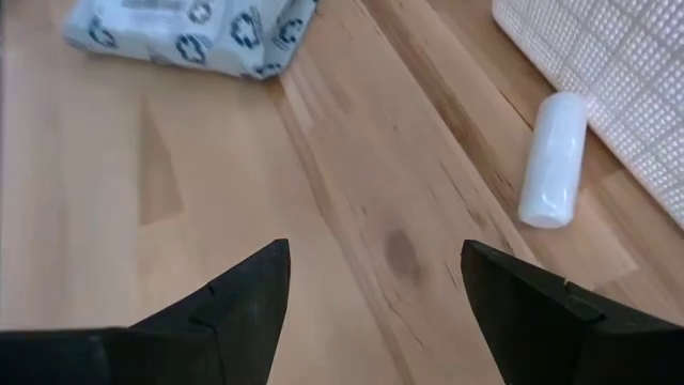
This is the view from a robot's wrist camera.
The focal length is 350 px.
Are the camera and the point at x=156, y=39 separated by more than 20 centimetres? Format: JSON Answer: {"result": true}
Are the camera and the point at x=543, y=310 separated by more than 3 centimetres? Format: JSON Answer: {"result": true}
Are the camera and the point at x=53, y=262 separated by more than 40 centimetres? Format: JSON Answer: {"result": false}
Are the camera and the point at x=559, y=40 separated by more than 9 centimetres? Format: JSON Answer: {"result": true}
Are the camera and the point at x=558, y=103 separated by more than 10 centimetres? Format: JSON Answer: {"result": true}
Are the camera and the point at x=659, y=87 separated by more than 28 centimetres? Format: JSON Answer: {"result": false}
